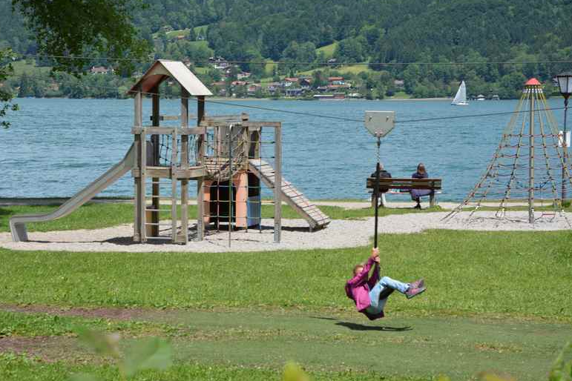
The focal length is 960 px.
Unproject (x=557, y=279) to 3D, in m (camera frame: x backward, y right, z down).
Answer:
(-18.18, 5.12, 1.67)

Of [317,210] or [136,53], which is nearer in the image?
[317,210]

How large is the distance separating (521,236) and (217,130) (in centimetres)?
841

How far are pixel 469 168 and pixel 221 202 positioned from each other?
149ft

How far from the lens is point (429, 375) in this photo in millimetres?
10426

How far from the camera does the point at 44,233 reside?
83.3 ft

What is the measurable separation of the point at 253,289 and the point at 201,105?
349 inches

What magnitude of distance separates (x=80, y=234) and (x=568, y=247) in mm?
12269

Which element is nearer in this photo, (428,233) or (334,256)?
(334,256)

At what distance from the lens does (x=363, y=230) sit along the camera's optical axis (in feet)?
82.8

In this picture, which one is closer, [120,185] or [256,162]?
[256,162]

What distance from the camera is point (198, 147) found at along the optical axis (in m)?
23.9

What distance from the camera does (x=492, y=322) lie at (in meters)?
14.0

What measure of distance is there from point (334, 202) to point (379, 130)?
18.6 metres

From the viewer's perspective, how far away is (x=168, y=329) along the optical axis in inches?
508

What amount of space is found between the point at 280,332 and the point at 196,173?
10640 millimetres

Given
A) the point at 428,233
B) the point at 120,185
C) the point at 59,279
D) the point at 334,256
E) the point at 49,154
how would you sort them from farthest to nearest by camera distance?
the point at 49,154 → the point at 120,185 → the point at 428,233 → the point at 334,256 → the point at 59,279

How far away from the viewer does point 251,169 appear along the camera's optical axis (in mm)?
25639

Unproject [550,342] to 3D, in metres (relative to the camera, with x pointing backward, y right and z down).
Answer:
(-12.44, 3.41, 1.97)

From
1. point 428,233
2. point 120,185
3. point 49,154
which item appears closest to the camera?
point 428,233

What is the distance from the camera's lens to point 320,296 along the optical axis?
52.6 ft

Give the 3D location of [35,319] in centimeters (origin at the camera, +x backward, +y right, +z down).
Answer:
(-1326, -344, 177)

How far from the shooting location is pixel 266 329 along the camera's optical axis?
13103 mm
